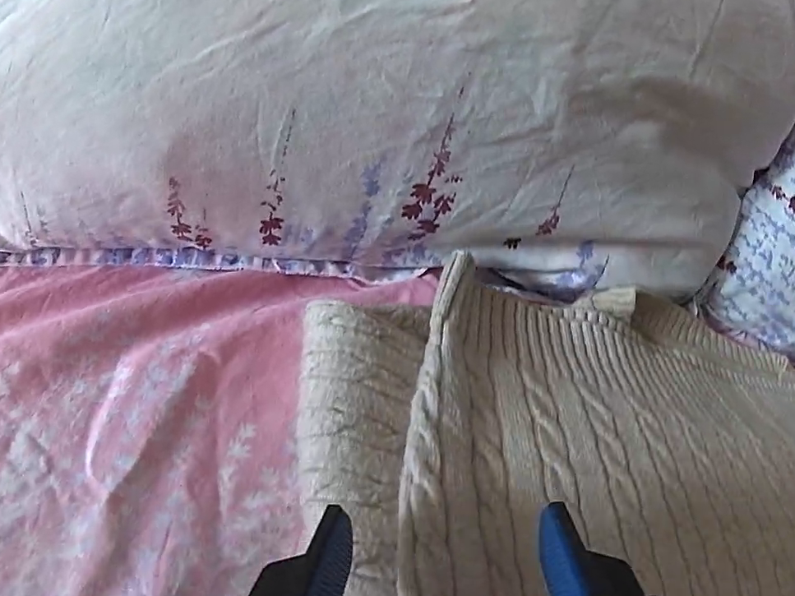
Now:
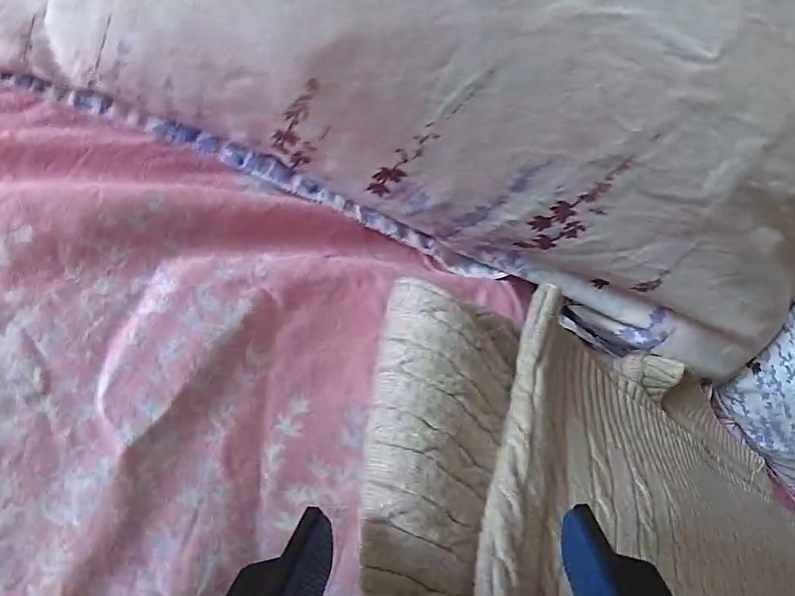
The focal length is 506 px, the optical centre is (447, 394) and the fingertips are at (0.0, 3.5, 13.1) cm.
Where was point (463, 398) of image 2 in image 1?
[370, 381]
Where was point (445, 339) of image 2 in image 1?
[342, 339]
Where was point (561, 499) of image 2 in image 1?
[494, 427]
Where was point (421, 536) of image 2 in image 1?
[342, 500]
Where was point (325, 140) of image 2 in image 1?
[208, 219]
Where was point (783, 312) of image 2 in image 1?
[731, 201]
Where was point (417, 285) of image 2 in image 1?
[316, 305]
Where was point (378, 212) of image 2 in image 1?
[290, 258]
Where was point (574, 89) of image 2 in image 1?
[364, 91]
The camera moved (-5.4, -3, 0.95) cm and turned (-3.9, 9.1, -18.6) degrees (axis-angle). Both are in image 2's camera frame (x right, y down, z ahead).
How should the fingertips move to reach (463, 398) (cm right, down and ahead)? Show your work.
Match in image 1: (370, 381)
Lens distortion: small
Corrected for the turn = (370, 381) rotated by (3.9, -9.1, 18.6) degrees = (300, 308)
Shift in x = 300 - 463 = -163 px
Pixels from centre = 300 - 447 = -147 px
Depth = (focal length * move right - pixels from centre * move ahead) / shift = (506 * (-5.4) - (-147) * 0.95) / (-163) = (-2732.4 - (-139.65)) / (-163) = -2592.75 / (-163) = 15.9 cm
Right of the camera = (x - centre x) * depth / focal length = (463 - 447) * 15.9 / 506 = 0.5 cm
Down from the camera = (y - centre y) * depth / focal length = (398 - 394) * 15.9 / 506 = 0.1 cm
Offset = (right, down, depth) - fingertips = (0.5, 0.1, 15.9) - (0.0, 3.5, 13.1) = (0.5, -3.4, 2.8) cm
Is that point where the fingertips would close? no
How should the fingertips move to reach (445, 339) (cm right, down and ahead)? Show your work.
Match in image 1: (342, 339)
Lens distortion: small
Corrected for the turn = (342, 339) rotated by (3.9, -9.1, 18.6) degrees = (285, 255)
Shift in x = 285 - 445 = -160 px
Pixels from centre = 285 - 447 = -162 px
Depth = (focal length * move right - pixels from centre * move ahead) / shift = (506 * (-5.4) - (-162) * 0.95) / (-160) = (-2732.4 - (-153.9)) / (-160) = -2578.5 / (-160) = 16.1 cm
Right of the camera = (x - centre x) * depth / focal length = (445 - 447) * 16.1 / 506 = -0.1 cm
Down from the camera = (y - centre y) * depth / focal length = (339 - 394) * 16.1 / 506 = -1.8 cm
Offset = (right, down, depth) - fingertips = (-0.1, -1.8, 16.1) - (0.0, 3.5, 13.1) = (-0.1, -5.3, 3.0) cm
Is that point where the fingertips would close? no
